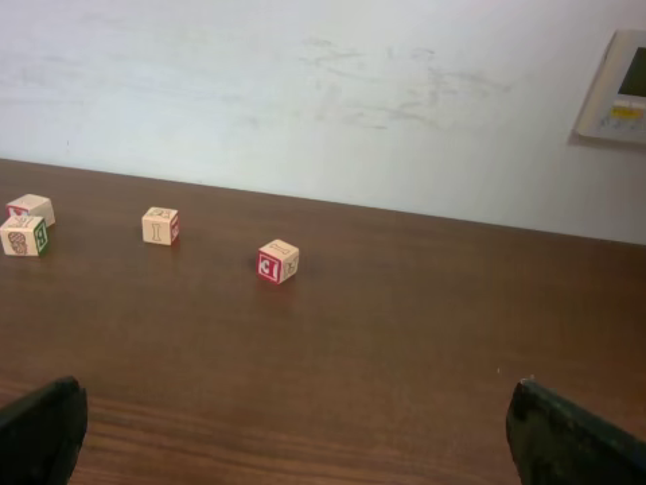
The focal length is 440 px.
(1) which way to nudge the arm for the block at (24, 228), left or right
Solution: left
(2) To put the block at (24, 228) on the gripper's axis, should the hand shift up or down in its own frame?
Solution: down
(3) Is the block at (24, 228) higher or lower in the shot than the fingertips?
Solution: higher
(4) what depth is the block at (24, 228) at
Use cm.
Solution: 41.7
